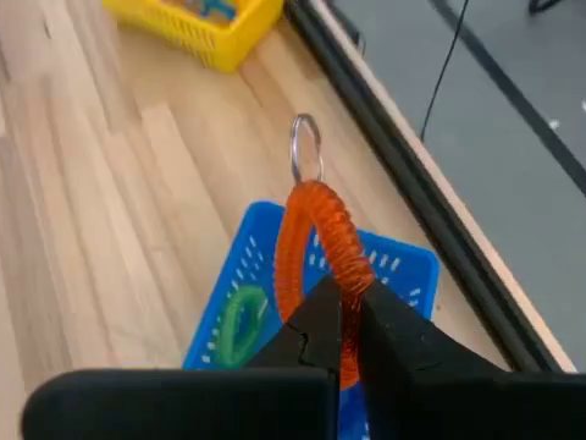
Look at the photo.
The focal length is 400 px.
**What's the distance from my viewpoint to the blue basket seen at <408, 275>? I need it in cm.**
23.2 cm

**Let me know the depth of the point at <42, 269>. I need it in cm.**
27.1 cm

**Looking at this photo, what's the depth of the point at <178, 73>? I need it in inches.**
13.4 in

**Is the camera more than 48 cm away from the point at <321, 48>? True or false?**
false

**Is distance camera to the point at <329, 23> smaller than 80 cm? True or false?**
true

